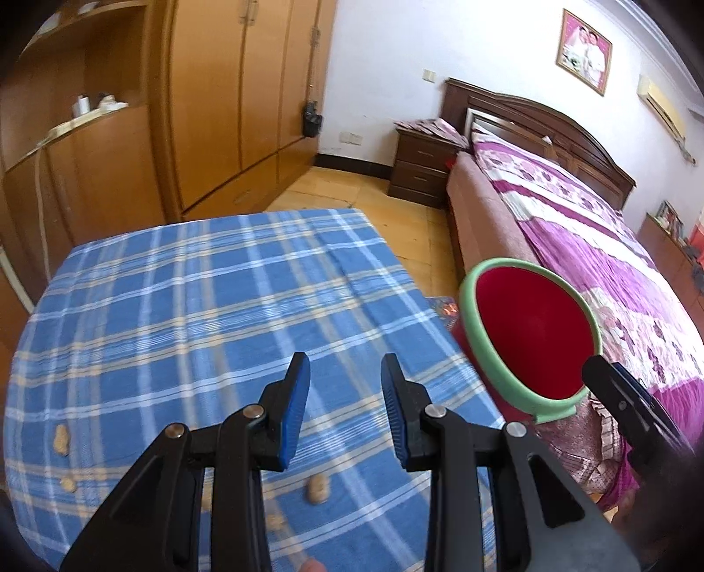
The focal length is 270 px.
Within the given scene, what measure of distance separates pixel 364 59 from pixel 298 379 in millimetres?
2233

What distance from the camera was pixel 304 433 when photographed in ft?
0.639

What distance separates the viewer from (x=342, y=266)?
1.137 feet

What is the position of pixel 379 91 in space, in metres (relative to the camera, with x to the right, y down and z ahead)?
(0.233, -1.507, 1.630)

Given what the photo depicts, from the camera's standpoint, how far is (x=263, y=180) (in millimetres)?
1312

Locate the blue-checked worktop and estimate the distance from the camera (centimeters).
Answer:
(176, 309), 26.1 centimeters

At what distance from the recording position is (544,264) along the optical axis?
0.621m

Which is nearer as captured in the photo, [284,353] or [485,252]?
[284,353]

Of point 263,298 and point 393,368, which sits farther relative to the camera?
point 263,298

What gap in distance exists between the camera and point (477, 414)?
0.720ft

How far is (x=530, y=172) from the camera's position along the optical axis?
4.397 ft

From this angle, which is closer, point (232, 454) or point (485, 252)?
point (232, 454)

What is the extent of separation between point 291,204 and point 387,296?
1459mm

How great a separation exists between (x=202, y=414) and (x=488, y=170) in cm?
161.3

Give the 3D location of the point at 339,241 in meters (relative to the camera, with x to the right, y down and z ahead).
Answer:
(-0.014, -0.073, 0.391)

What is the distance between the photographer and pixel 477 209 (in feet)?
3.500

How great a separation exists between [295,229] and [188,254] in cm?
16.5

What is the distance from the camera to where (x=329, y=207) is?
163.2 cm
